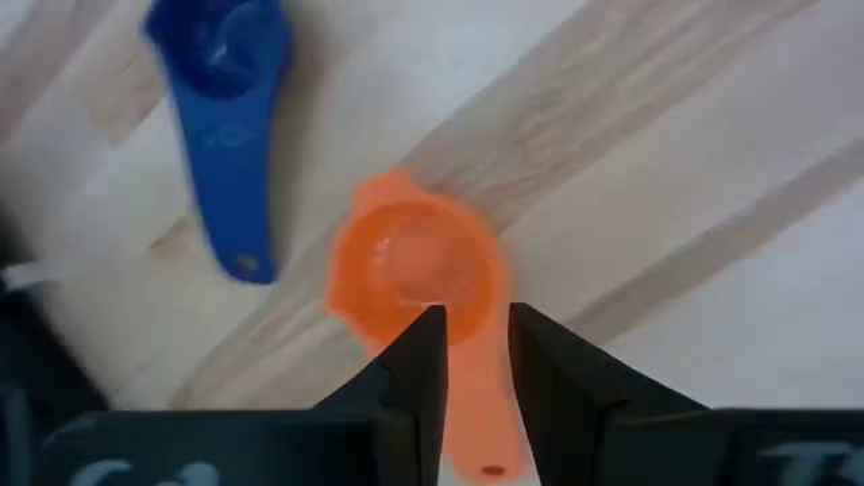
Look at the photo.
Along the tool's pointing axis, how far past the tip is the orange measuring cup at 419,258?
2.6 in
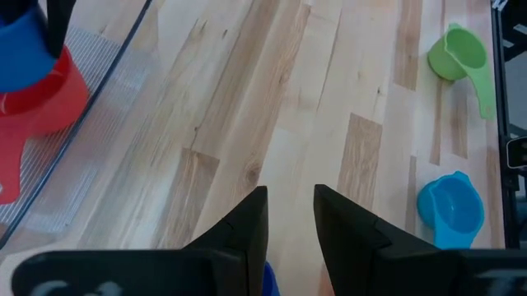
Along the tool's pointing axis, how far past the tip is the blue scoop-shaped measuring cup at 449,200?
7.3 in
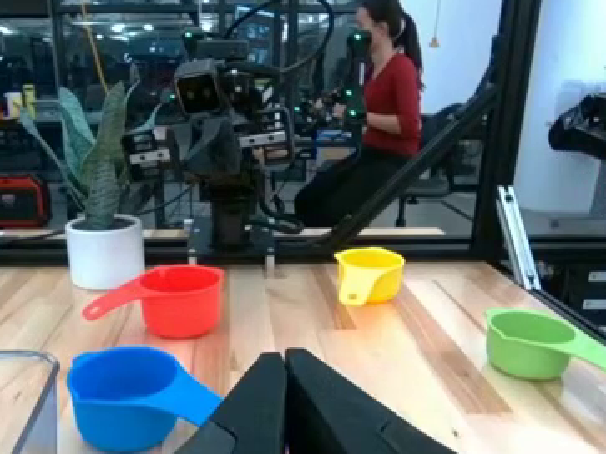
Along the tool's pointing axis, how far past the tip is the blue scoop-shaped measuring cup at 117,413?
8.2 in
